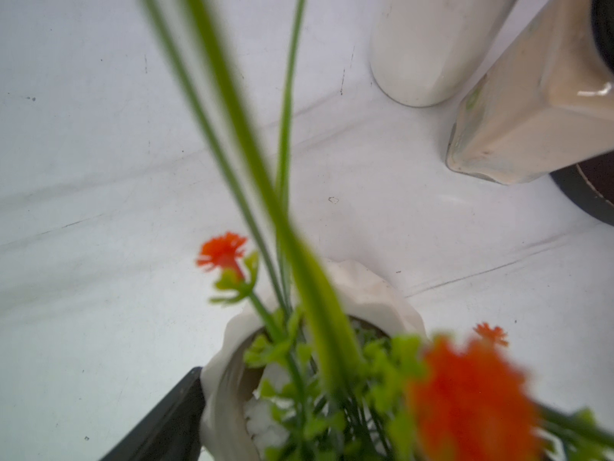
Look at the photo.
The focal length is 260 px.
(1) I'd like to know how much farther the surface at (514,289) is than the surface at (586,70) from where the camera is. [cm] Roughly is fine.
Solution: 8 cm
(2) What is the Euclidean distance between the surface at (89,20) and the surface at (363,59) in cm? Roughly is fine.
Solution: 19 cm
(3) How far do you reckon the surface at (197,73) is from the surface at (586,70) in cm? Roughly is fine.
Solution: 19 cm
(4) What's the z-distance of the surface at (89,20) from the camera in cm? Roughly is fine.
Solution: 18 cm
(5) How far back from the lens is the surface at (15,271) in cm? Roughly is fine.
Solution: 18 cm
